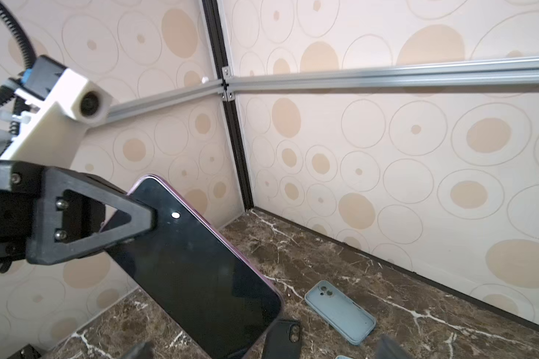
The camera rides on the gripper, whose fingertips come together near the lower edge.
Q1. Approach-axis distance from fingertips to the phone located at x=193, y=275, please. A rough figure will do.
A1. 3 in from the fingertips.

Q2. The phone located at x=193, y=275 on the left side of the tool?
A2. yes

